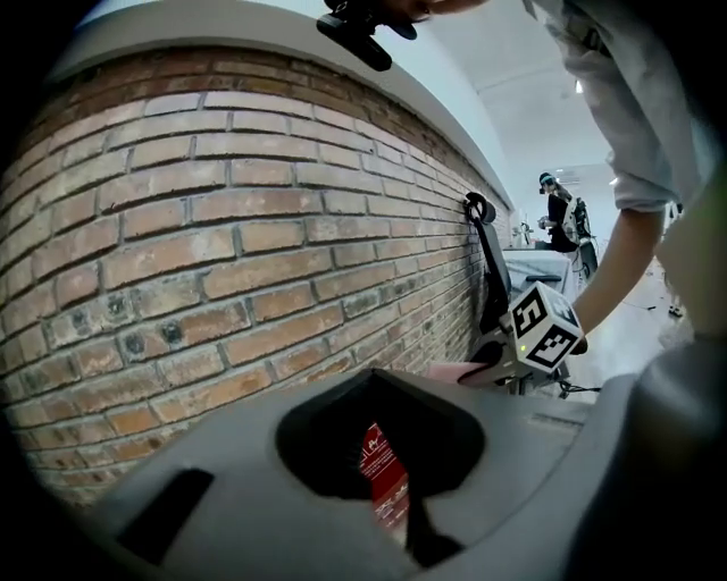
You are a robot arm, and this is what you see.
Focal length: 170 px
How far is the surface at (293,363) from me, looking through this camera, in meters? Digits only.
0.306
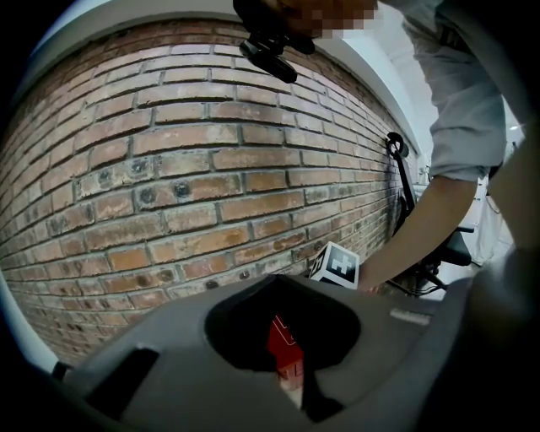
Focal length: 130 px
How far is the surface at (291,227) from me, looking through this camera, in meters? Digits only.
0.366
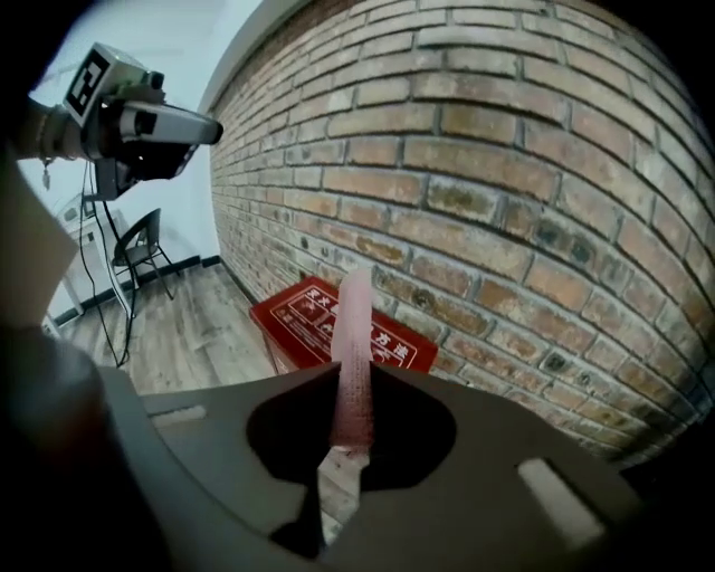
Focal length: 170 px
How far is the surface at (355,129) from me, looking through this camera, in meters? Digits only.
0.262
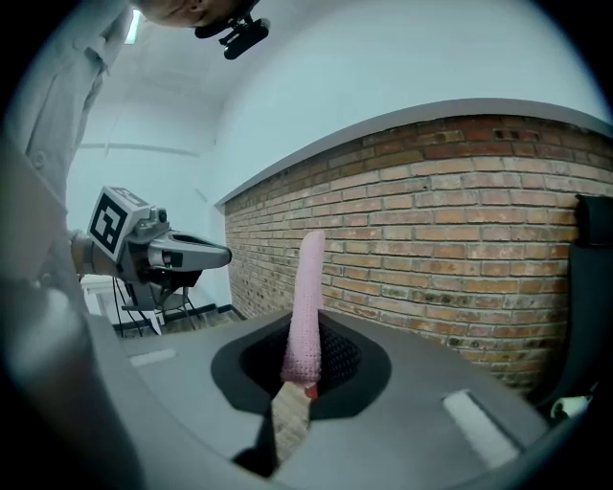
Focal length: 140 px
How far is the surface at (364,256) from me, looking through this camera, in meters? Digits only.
0.587
